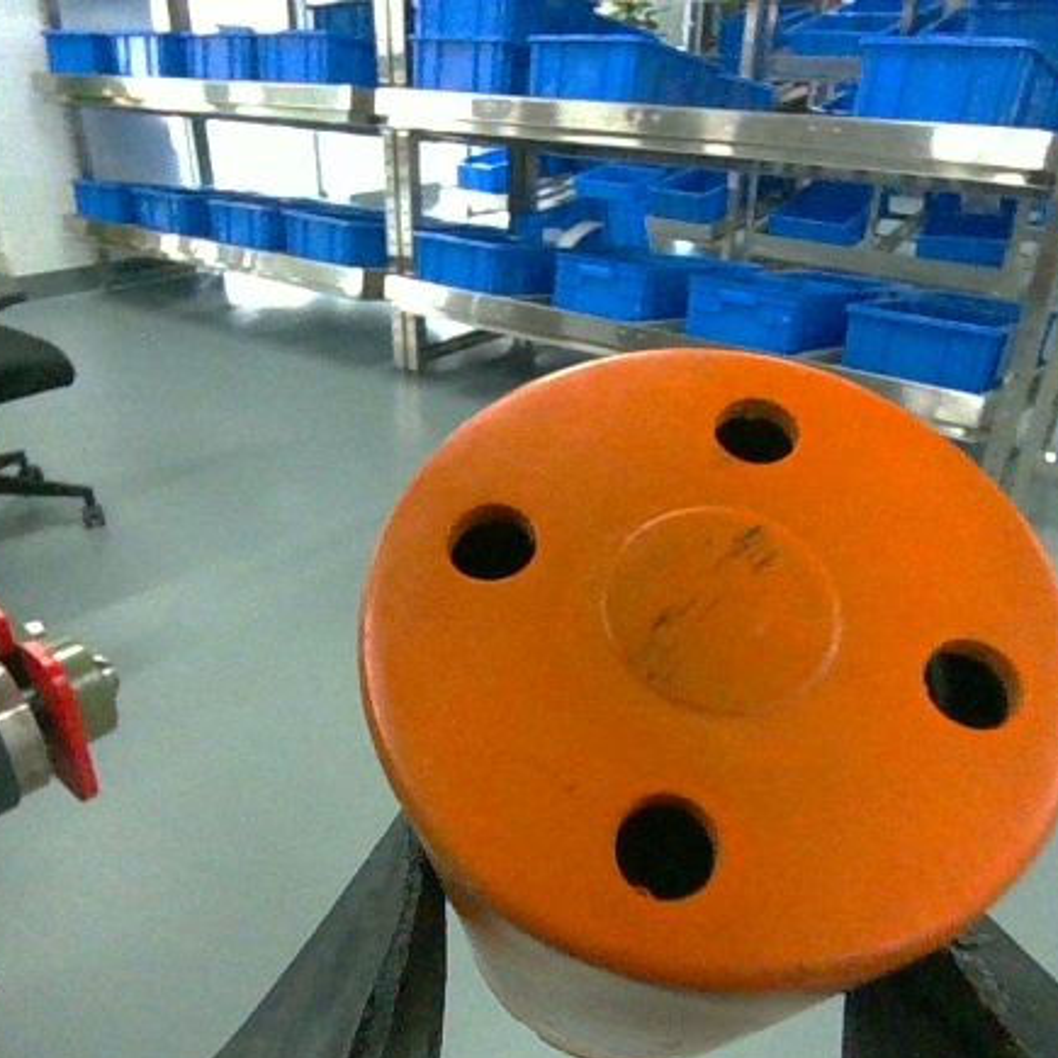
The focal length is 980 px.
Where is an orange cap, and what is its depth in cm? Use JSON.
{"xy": [718, 694], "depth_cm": 6.2}
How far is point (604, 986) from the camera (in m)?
0.065
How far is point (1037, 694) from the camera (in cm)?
6.2
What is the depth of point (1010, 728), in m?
0.062
